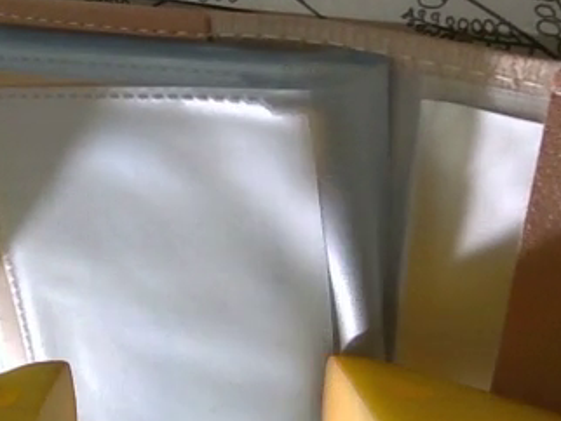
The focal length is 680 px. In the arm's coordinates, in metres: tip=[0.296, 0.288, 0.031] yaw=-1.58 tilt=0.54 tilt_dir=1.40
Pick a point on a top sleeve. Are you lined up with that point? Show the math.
Top sleeve: pixel (173, 254)
Where the gripper would land: (227, 360)
Error right in the image ~ -0.009 m
Error up in the image ~ 0.016 m
Image right, in the arm's axes = (cos(yaw), sin(yaw)) = (cos(-1.58), sin(-1.58)) = (-0.009, -1.000)
Image up, in the arm's axes = (-sin(yaw), cos(yaw)) = (1.000, -0.009)
Move = error right * image right + error up * image up = -0.009 * (-0.009, -1.000) + 0.016 * (1.000, -0.009) = (0.016, 0.009) m
Target = tip + move = (0.296, 0.288) + (0.016, 0.009) = (0.312, 0.297) m
Distance to move = sqrt(0.016**2 + 0.009**2) = 0.018 m
Lined up (within 0.02 m)? 0.018 < 0.02, so yes
